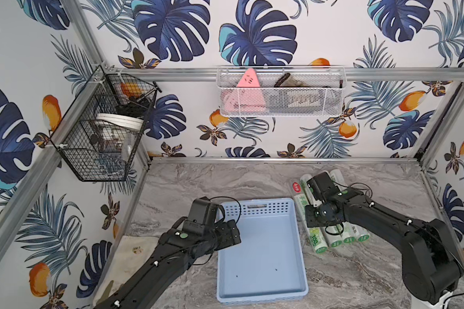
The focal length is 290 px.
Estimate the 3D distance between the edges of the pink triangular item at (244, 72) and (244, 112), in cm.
12.0
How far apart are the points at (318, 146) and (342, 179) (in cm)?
19.7
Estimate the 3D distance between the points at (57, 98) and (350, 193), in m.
0.783
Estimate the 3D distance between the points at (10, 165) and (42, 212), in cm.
13.6
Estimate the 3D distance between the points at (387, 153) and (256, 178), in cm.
58.6
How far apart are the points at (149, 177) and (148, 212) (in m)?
0.177
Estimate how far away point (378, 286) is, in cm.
90.4
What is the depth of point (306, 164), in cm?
123.1
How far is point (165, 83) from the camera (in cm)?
100.2
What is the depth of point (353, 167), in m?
1.220
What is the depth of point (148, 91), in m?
0.951
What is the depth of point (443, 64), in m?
0.966
